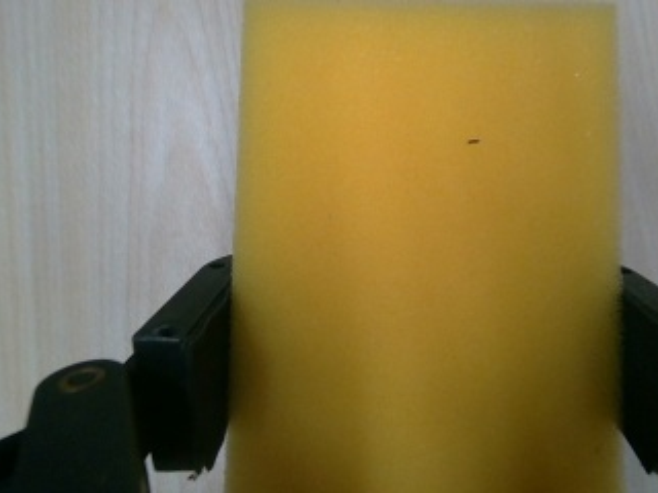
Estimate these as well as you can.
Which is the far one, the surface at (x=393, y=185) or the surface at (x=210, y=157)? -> the surface at (x=210, y=157)
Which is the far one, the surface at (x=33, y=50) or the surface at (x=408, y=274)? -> the surface at (x=33, y=50)
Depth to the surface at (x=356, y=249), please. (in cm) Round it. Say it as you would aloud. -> seven centimetres
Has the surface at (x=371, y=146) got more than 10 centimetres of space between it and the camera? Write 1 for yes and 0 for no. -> 0
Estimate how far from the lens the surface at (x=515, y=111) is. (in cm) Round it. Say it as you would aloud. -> seven centimetres
